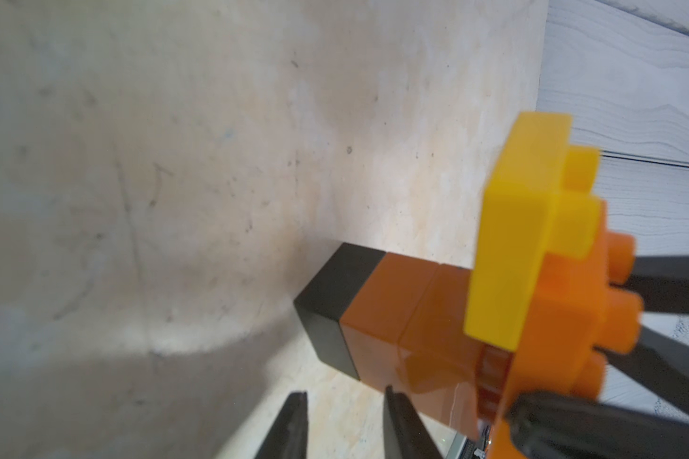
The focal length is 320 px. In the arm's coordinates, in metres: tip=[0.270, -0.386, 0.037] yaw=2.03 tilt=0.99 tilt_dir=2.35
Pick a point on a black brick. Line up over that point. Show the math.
Black brick: at (335, 300)
Going straight down, the gripper lands at: (293, 377)
Gap right in the picture ≈ 0.007 m
Gap up in the picture ≈ 0.027 m
Picture right, in the arm's axes = (cos(yaw), sin(yaw)) = (cos(2.03), sin(2.03)) = (-0.443, 0.896)
Picture up, in the arm's axes = (-sin(yaw), cos(yaw)) = (-0.896, -0.443)
Move = gap right × picture right + gap up × picture up = 0.007 × (-0.443, 0.896) + 0.027 × (-0.896, -0.443) = (-0.027, -0.006) m
New position = tip + move = (0.270, -0.386) + (-0.027, -0.006) = (0.243, -0.392) m
Distance to move = √((-0.027)² + (-0.006)²) = 0.028 m
Already lined up (within 0.02 m)? 0.028 ≥ 0.02, so no
